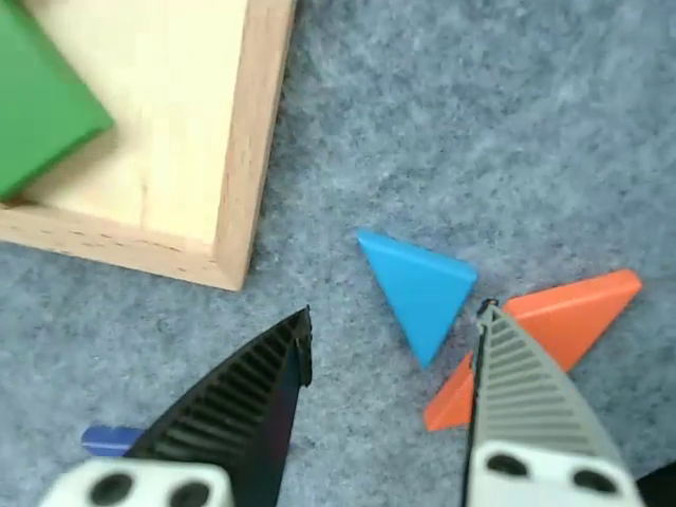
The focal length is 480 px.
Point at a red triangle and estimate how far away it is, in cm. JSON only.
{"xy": [566, 317], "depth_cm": 13.1}
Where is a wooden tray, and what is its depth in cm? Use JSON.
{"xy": [158, 198], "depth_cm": 13.0}
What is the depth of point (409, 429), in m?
0.16
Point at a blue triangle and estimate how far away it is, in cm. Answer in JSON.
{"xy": [426, 284], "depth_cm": 13.0}
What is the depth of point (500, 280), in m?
0.14
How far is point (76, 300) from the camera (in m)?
0.15
